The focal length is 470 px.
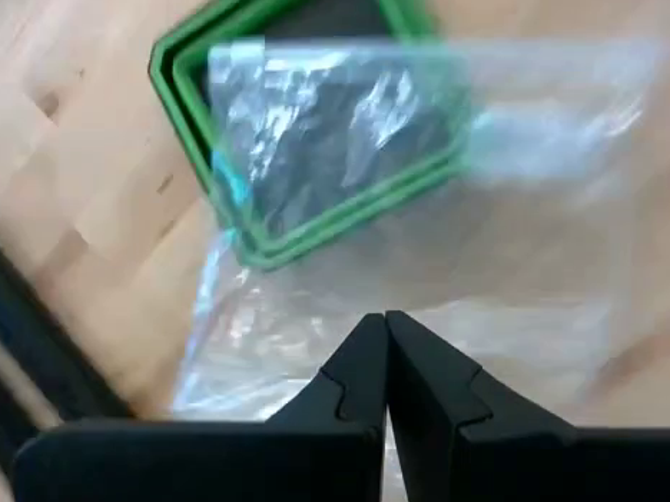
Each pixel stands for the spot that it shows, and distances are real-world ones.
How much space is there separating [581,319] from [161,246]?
19.1cm

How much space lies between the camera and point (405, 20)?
0.604 feet

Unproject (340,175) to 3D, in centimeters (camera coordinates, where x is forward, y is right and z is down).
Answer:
(19.3, 0.2, -3.1)

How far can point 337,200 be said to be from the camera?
0.191 meters

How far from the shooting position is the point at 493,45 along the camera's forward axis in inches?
7.40

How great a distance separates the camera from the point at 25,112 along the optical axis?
24.0 centimetres

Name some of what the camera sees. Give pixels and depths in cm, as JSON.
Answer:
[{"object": "tray", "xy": [255, 228], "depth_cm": 20.1}]

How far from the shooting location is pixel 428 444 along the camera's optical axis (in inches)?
2.77

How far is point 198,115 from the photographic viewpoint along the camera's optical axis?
0.200m

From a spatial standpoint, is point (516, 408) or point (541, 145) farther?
point (541, 145)

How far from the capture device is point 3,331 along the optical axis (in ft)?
0.775

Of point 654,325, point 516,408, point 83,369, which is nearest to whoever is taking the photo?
point 516,408

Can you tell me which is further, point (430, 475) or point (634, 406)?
point (634, 406)

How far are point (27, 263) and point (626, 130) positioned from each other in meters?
0.291

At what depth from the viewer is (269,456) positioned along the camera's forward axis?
0.112 feet

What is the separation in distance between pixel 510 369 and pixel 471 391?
14.2cm

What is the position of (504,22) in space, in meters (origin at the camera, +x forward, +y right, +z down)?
(0.187, 0.069, -0.093)

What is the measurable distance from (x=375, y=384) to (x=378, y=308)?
0.450 ft
